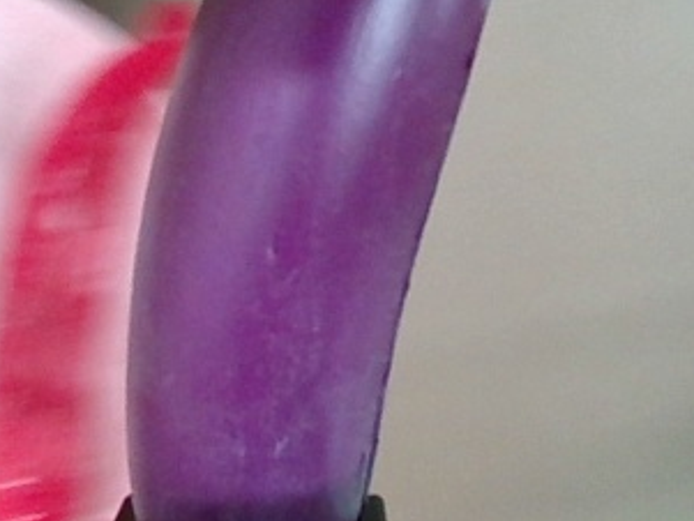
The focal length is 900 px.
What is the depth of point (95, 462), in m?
0.243
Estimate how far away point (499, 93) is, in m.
0.288
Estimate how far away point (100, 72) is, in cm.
20.9
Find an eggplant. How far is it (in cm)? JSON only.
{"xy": [323, 72], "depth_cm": 10.5}
